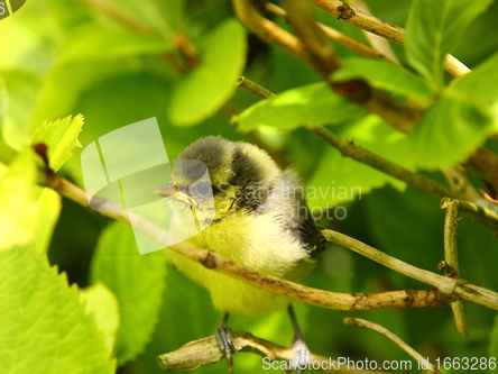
Q1. Tell me the distance from the camera to the brown branch seen at column 249, row 345.
1: 185 mm
2: 288 mm
3: 447 mm
A1. 2

Q2. Which one is closer to the lens, point column 304, row 16 or point column 107, row 44, in this image?
1: point column 107, row 44
2: point column 304, row 16
A2. 2

Q3. How far away from the viewer does the green leaf seen at column 130, row 286 sit?
1: 301 mm
2: 860 mm
3: 509 mm
A3. 1

Q4. the depth at the bird?
1: 166 mm
2: 335 mm
A4. 2

Q5. Estimate the camera's range to point column 232, row 222.
1: 711 mm
2: 160 mm
3: 1500 mm
4: 337 mm
A5. 4

Q6. depth of point column 425, row 234
1: 337 mm
2: 583 mm
3: 1738 mm
4: 1006 mm
A6. 1

